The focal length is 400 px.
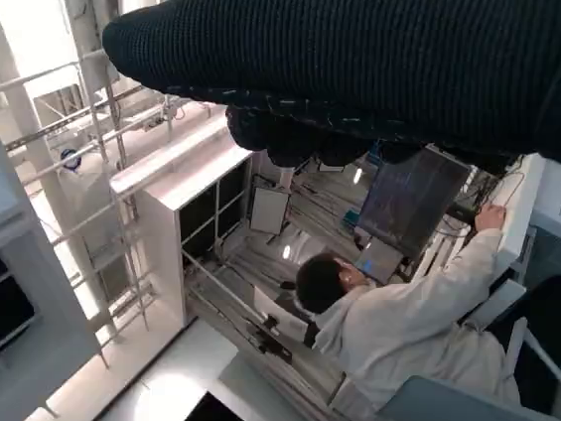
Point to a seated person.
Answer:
(401, 324)

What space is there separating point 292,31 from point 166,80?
31 millimetres

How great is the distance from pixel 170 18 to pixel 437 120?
0.179 feet

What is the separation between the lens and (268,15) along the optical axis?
0.223ft

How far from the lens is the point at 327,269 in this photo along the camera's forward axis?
1210mm

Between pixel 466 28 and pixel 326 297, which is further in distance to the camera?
pixel 326 297

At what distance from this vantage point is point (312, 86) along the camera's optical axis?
70mm

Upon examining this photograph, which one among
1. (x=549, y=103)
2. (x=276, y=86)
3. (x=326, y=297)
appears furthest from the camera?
(x=326, y=297)

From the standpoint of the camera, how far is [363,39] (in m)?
0.063

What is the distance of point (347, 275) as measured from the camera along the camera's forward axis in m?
1.198

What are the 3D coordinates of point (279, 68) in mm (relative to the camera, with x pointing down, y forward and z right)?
(-25, 70, 0)

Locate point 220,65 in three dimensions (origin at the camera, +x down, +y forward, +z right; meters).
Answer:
(-0.028, 0.076, -0.011)

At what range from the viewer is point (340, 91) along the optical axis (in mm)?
68

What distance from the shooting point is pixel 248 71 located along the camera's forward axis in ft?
0.241

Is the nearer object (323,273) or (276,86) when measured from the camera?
(276,86)

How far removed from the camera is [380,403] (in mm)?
1058

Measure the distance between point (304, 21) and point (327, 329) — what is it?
1099 mm
